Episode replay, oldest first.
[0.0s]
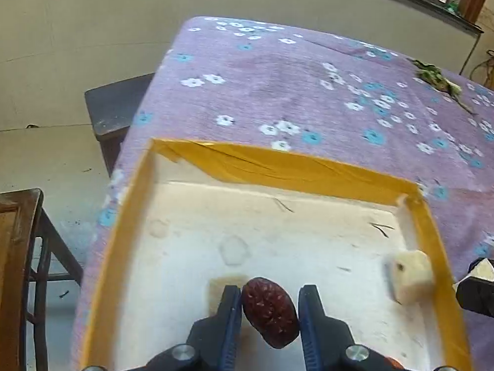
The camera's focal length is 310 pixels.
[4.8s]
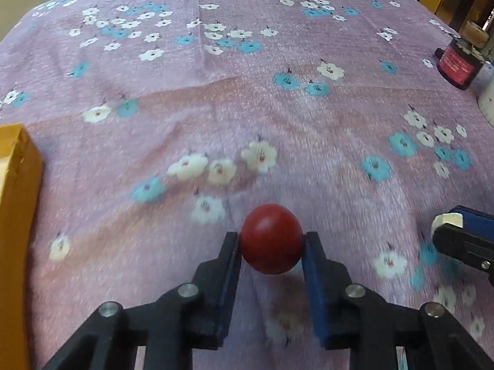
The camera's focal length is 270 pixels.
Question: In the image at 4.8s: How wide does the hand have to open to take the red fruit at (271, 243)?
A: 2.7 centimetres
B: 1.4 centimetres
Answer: A

